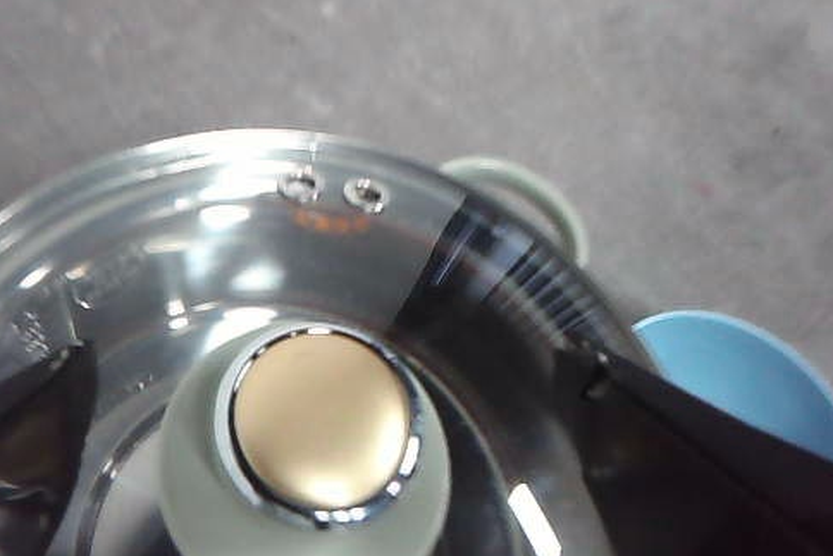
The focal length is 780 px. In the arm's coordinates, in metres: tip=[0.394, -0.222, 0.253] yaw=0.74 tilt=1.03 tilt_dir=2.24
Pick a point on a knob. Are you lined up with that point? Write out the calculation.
Knob: at (324, 427)
Where the gripper would land if lowered vertically: (302, 460)
Gap right in the image ≈ 0.004 m
Gap up in the image ≈ 0.007 m
Image right, in the arm's axes = (cos(yaw), sin(yaw)) = (cos(0.74), sin(0.74)) = (0.738, 0.674)
Image up, in the arm's axes = (-sin(yaw), cos(yaw)) = (-0.674, 0.738)
Move = gap right * image right + gap up * image up = 0.004 * (0.738, 0.674) + 0.007 * (-0.674, 0.738) = (-0.002, 0.008) m
Goal = tip + move = (0.394, -0.222) + (-0.002, 0.008) = (0.392, -0.214) m
Distance to move = sqrt((-0.002)^2 + 0.008^2) = 0.008 m
Lined up (within 0.02 m)? 0.008 < 0.02, so yes
